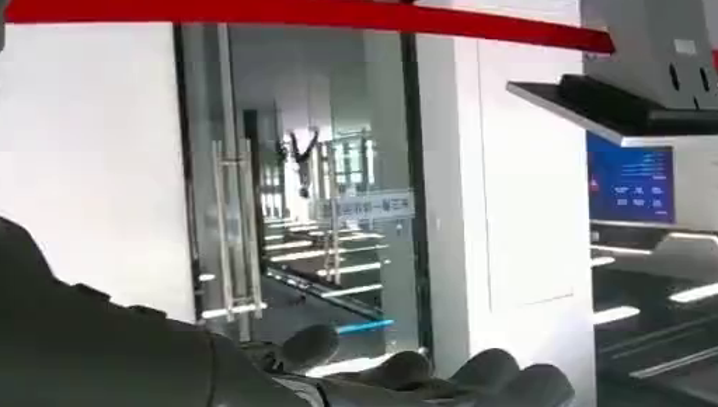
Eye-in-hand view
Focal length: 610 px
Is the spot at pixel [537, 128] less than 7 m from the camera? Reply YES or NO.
YES.
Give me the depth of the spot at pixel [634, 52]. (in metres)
1.075 m.
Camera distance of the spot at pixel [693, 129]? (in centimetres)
102.1 cm.
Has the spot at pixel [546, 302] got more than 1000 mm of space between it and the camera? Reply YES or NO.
YES.
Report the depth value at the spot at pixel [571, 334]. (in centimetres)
317.8 cm.
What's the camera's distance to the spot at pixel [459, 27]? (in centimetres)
103.6 cm.
